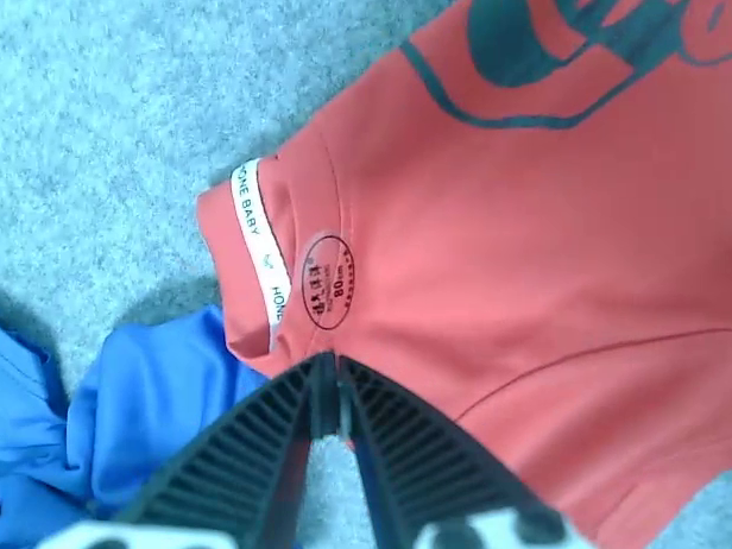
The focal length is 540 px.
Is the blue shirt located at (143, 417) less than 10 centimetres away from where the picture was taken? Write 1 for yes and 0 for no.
0
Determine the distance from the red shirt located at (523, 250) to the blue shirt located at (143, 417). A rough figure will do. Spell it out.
sixteen centimetres
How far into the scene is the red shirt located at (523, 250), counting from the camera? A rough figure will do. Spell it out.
nineteen centimetres
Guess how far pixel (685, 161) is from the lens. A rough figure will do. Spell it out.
seventeen centimetres
